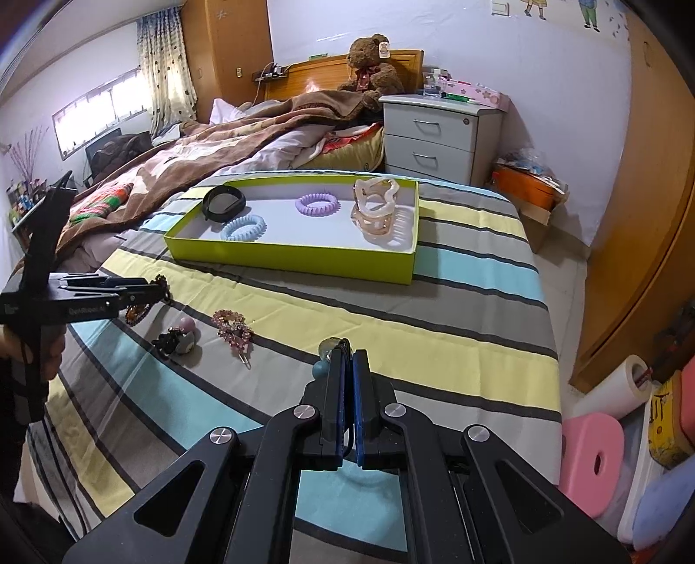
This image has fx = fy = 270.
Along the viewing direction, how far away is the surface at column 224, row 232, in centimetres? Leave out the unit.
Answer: 28.8
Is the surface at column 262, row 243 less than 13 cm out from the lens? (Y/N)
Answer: N
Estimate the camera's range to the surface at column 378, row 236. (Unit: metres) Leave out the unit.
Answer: 0.270
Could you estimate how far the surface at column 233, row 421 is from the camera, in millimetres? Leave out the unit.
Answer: 148
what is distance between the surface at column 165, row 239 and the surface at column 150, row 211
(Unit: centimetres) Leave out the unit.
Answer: 44.9
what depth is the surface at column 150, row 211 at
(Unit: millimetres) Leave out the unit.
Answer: 547
